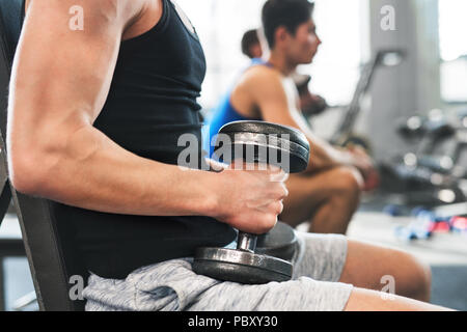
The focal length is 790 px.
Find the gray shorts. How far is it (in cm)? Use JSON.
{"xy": [230, 295], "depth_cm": 108.2}
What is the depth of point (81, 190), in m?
1.019
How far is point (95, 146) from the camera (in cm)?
102.8
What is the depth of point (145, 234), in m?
1.139
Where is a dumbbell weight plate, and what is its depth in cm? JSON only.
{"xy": [241, 266], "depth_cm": 109.8}
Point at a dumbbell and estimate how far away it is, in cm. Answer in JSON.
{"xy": [247, 242], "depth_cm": 113.9}
